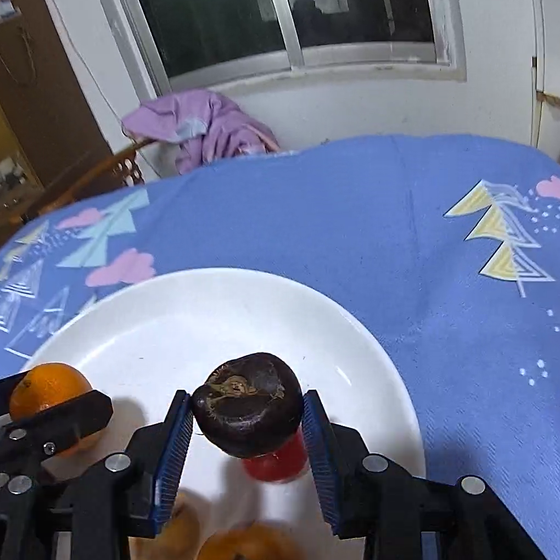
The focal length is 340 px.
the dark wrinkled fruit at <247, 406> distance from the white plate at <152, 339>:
0.133 m
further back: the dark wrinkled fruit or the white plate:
The white plate
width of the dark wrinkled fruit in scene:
0.039 m
